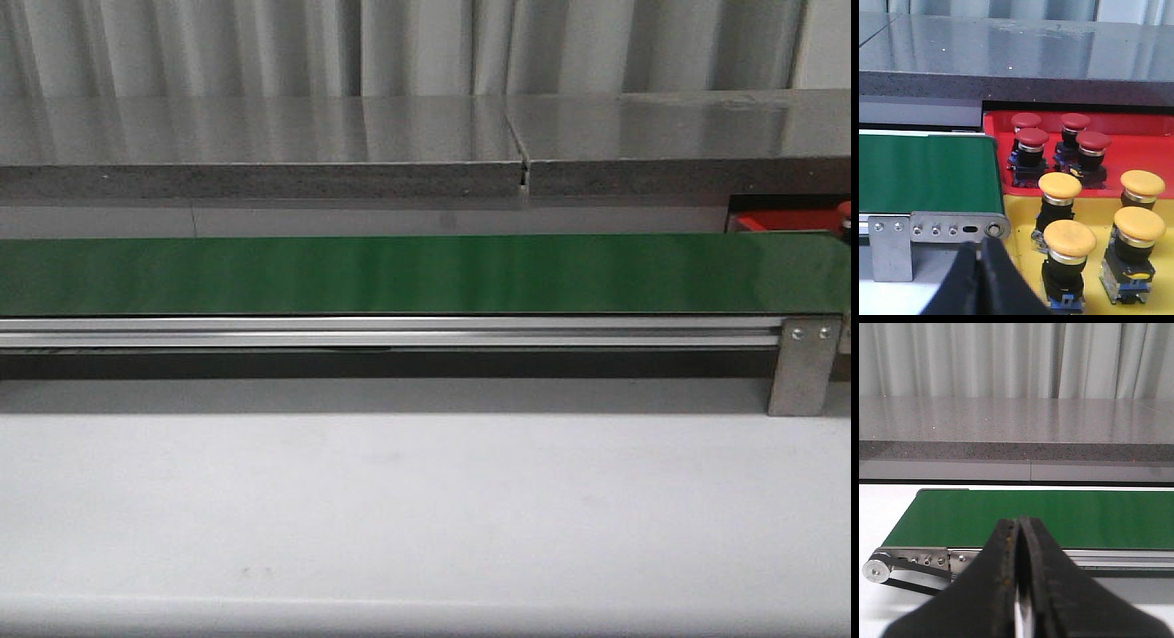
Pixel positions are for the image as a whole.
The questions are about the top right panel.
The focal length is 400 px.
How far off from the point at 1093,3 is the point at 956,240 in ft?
3.523

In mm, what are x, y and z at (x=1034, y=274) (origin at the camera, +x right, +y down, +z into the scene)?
(15, 106, 363)

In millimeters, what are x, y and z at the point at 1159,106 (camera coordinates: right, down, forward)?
(218, -78, 646)

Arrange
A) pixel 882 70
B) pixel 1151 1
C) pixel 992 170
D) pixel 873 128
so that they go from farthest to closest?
1. pixel 1151 1
2. pixel 873 128
3. pixel 882 70
4. pixel 992 170

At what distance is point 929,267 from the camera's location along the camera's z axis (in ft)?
1.176

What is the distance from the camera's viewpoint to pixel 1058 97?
0.617 m

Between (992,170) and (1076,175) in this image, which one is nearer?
(992,170)

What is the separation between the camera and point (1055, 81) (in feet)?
1.982

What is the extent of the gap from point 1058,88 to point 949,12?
0.707 meters

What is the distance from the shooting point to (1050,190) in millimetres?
355

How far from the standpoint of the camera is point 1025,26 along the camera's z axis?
101.1 cm

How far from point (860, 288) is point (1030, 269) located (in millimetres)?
150

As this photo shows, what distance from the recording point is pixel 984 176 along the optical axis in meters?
0.377

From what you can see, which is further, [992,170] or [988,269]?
[992,170]

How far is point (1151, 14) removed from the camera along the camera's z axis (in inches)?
47.52

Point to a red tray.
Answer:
[1144, 127]

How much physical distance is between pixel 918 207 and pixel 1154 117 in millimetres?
457

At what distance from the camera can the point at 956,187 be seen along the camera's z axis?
35.4cm
